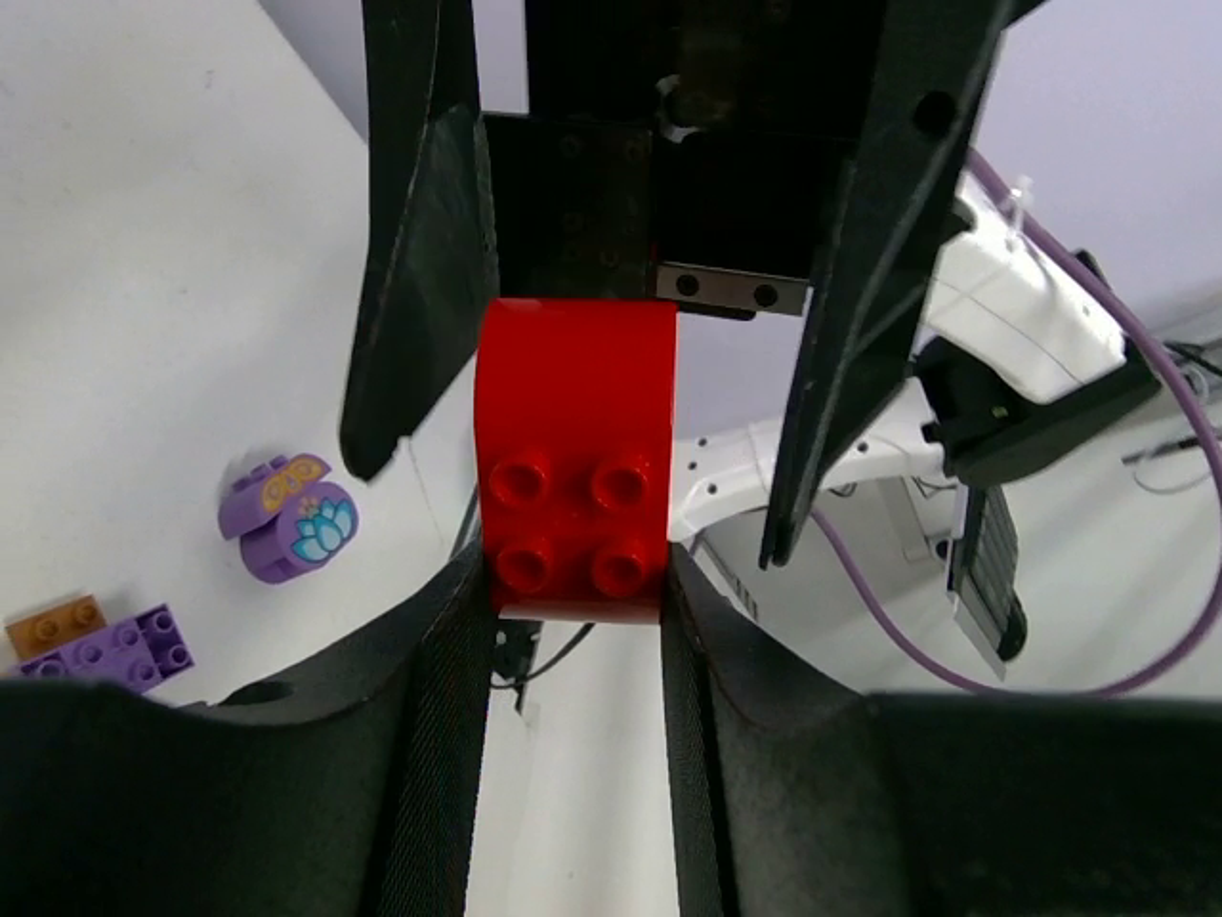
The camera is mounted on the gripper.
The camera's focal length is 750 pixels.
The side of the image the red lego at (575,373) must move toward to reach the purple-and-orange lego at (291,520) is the left.
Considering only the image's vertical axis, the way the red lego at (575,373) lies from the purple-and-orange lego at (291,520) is up.
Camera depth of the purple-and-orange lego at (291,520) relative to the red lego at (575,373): farther.
